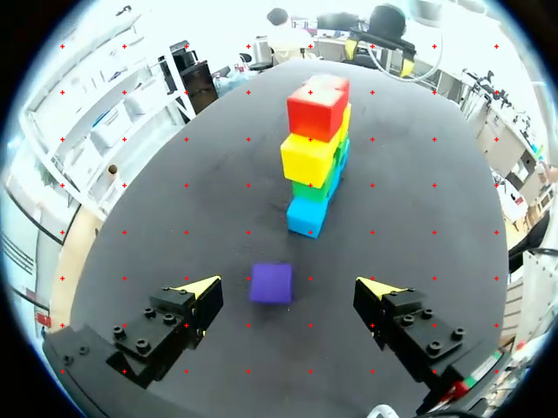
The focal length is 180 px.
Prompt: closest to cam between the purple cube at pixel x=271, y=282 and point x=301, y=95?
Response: point x=301, y=95

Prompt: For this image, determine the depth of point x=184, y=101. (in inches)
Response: 45.1 in

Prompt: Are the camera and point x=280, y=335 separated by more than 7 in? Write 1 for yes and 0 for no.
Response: 0

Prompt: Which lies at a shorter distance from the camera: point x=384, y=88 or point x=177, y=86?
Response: point x=384, y=88

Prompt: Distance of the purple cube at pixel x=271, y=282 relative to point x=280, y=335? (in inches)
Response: 2.1 in

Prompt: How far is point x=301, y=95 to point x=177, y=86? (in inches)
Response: 62.1 in

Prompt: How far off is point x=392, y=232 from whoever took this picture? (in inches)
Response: 6.8 in

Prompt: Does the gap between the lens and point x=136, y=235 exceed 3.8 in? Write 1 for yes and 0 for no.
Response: 1

